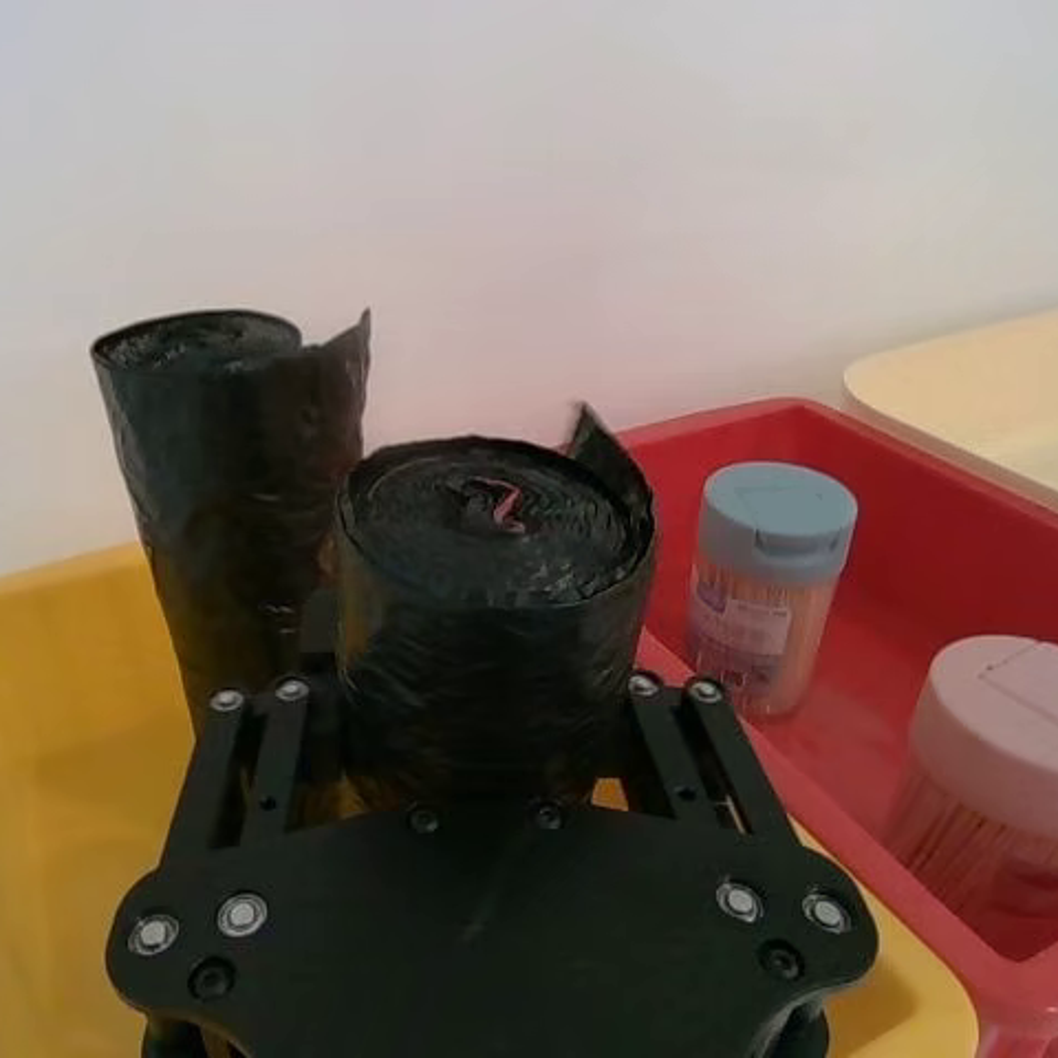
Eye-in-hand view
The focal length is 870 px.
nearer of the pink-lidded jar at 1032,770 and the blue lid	pink-lidded jar
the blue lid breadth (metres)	0.049
